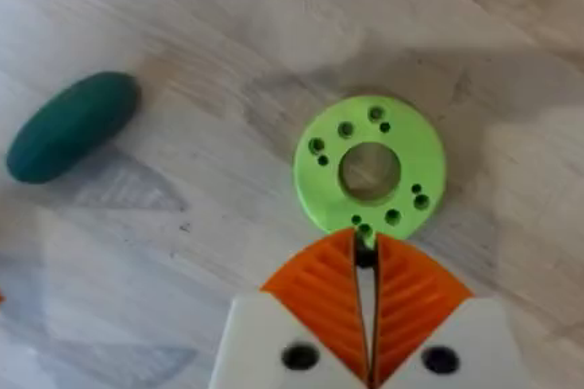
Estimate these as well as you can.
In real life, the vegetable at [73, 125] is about 9 centimetres long.
